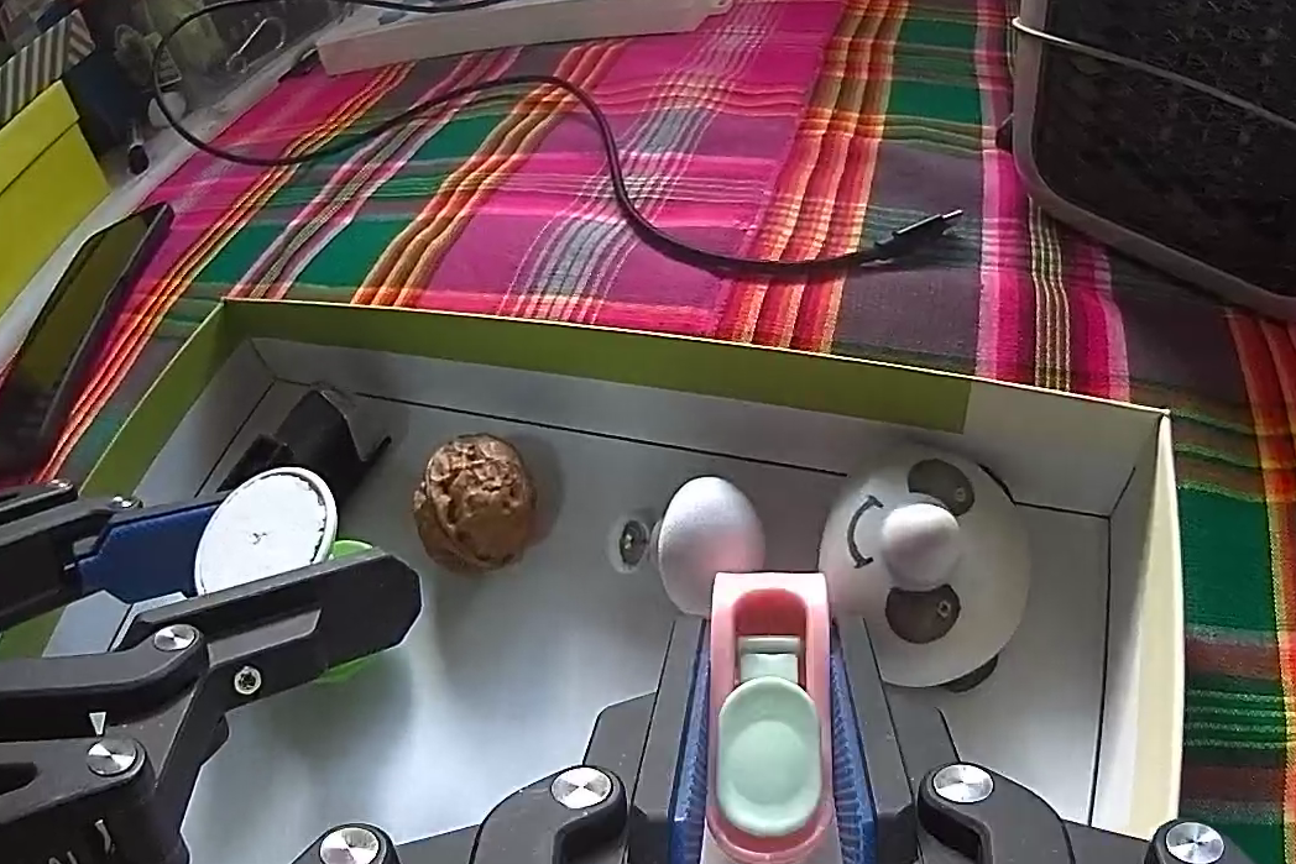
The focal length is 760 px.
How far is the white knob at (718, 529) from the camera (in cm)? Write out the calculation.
Real span ≈ 2.1 cm
Edge pixels: (661, 579), (750, 502)
Span in pixels = √((750 − 661)² + (579 − 502)²) = 118 px
Depth = focal length × real span ÷ span in pixels = 760 × 2.1 ÷ 118 = 13.5 cm
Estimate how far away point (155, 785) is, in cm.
6.5
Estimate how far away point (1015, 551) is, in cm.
12.6
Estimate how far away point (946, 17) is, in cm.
32.9
